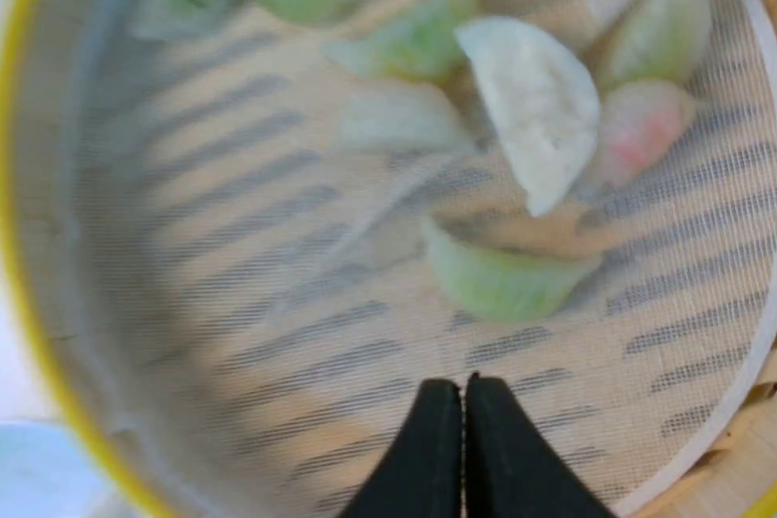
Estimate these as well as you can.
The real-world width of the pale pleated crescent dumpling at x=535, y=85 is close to 3.2 centimeters.
